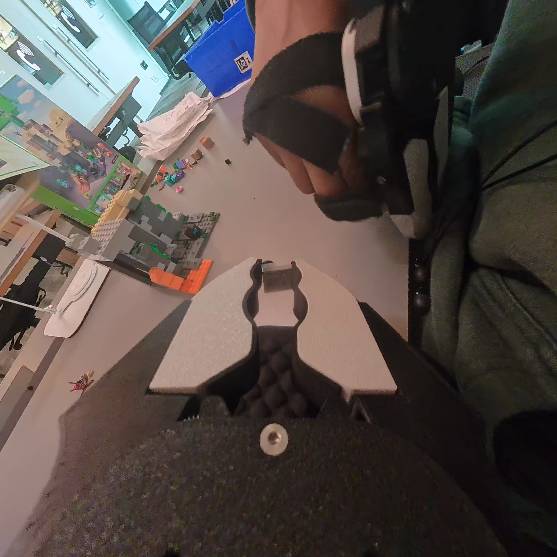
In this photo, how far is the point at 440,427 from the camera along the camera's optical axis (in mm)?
55

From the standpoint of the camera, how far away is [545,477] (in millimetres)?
97

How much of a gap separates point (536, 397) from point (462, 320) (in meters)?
0.042

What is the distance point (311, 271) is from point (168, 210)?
1.417ft

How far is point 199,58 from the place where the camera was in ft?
1.828

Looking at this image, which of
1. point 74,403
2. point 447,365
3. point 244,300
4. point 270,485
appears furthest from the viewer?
point 74,403

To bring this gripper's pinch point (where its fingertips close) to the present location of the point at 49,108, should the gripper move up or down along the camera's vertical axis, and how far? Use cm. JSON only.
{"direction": "up", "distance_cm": 36.6}

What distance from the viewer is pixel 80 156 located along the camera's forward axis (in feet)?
1.812

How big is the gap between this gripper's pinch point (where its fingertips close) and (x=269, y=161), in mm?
262

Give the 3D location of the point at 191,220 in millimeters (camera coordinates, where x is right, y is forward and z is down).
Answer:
(-139, 373, -92)

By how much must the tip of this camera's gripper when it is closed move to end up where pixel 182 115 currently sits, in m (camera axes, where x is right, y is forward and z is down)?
(-0.244, 0.455, -0.410)

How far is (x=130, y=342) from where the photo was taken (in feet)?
1.049

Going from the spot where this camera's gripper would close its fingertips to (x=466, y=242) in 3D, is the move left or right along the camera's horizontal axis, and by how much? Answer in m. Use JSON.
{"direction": "right", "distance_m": 0.113}

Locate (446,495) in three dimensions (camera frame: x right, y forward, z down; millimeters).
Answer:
(30, 42, 39)

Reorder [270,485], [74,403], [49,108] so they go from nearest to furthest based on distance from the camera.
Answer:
[270,485] < [74,403] < [49,108]

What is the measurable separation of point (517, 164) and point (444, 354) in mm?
101

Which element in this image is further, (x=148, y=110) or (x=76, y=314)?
(x=148, y=110)

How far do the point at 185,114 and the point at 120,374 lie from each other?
28.41 inches

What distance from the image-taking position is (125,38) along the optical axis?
4489 millimetres

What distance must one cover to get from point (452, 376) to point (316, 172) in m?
0.138

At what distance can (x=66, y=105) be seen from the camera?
379.2 cm

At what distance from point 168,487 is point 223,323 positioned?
0.046 metres

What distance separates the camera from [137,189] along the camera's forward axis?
62.5cm

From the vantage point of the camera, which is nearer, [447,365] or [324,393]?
[324,393]

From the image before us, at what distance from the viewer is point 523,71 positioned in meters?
0.117

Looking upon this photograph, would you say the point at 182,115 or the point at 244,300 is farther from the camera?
the point at 182,115

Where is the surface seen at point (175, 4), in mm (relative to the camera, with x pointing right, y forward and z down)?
(-2137, 4855, -5687)
